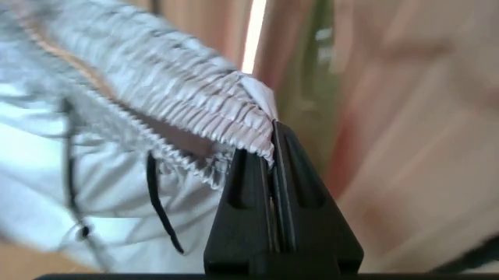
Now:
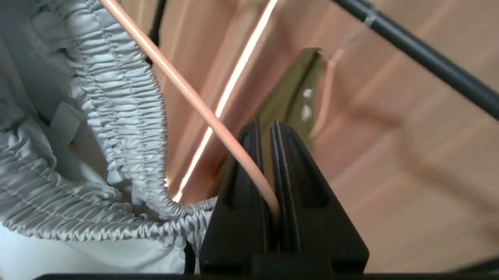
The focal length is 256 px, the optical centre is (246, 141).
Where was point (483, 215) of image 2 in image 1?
out of view
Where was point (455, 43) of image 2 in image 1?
out of view
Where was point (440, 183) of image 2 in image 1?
out of view
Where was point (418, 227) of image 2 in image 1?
out of view
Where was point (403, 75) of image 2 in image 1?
out of view
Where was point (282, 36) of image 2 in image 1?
out of view
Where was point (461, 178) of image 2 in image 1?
out of view
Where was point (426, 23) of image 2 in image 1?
out of view
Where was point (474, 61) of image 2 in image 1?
out of view
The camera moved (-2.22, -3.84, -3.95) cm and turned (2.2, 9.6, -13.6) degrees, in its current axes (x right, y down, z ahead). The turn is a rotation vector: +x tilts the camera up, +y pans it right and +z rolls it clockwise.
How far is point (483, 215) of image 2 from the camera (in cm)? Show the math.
Same point in image 1: out of view, so can't triangulate
Depth ~ 52.2 cm
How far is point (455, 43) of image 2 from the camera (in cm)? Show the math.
Same point in image 1: out of view, so can't triangulate
Depth ~ 42.4 cm
